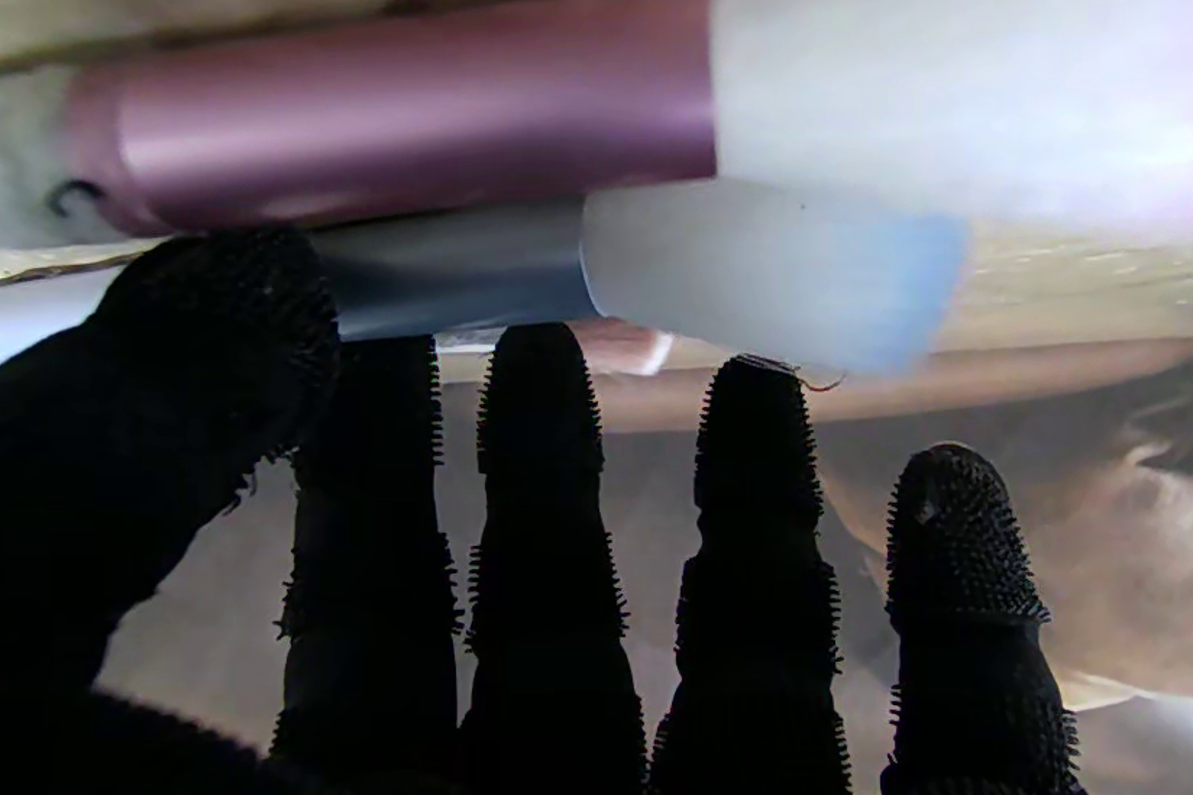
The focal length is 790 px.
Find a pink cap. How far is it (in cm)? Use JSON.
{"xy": [517, 100], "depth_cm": 4.5}
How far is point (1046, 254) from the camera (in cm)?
14.6
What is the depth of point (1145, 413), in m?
0.387
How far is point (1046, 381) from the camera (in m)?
0.399
